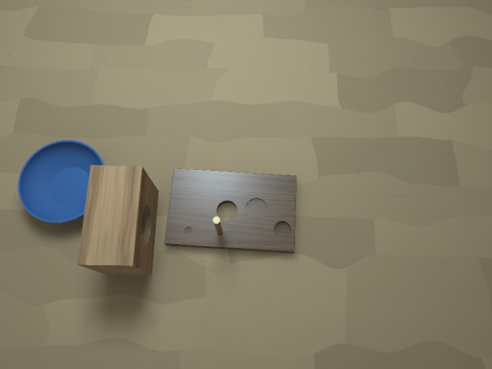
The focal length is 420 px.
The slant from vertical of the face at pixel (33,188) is 47 degrees.
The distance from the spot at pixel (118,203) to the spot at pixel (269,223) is 18.1 cm.
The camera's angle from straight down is 18 degrees.
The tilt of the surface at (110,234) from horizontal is 0 degrees.
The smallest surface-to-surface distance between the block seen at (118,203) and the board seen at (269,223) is 1.4 cm.
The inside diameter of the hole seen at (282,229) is 2.1 cm.
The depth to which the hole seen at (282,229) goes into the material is 0.7 cm.
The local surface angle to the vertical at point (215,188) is 90 degrees.
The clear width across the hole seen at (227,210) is 2.6 cm.
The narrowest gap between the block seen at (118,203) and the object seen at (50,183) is 0.4 cm.
